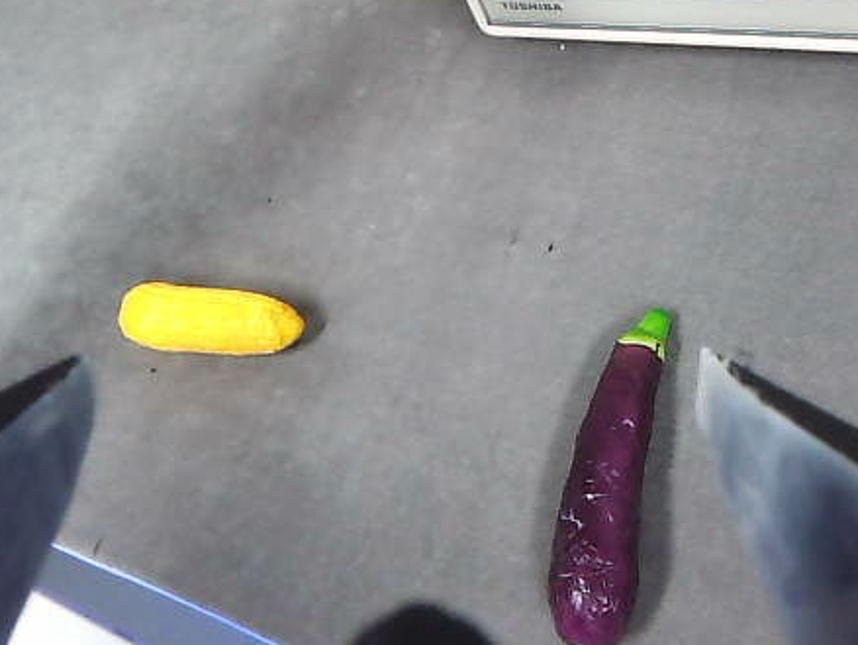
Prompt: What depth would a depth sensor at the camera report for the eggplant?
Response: I'd say 0.414 m.

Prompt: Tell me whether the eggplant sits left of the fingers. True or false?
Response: false

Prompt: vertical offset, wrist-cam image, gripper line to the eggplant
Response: Nudge it 0.202 m down.

